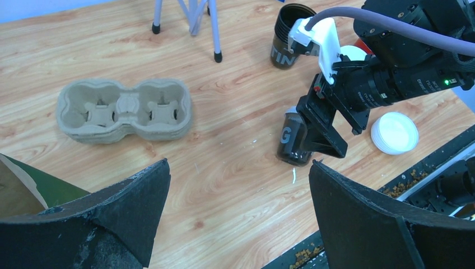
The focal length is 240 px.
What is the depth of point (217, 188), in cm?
46.0
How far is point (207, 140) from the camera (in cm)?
49.6
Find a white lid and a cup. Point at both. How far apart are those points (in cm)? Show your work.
White lid: at (395, 133), depth: about 53.3 cm
Cup: at (294, 11), depth: about 52.3 cm
Difference across the image: about 34.8 cm
Depth difference = 53.3 - 52.3 = 1.0 cm
Straight-line distance = sqrt(difference across the image^2 + depth difference^2) = sqrt(34.8^2 + 1.0^2) = 34.8 cm
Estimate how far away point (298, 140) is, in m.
0.451
